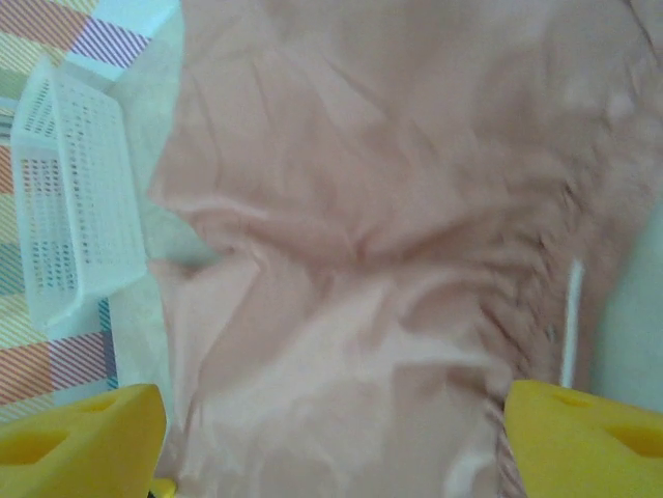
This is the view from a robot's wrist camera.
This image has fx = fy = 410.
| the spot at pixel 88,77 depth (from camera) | 60 cm. |
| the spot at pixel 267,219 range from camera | 41 cm. |
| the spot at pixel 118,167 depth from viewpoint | 58 cm. |
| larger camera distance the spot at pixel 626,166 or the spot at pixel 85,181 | The spot at pixel 85,181. |
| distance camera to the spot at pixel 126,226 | 57 cm. |
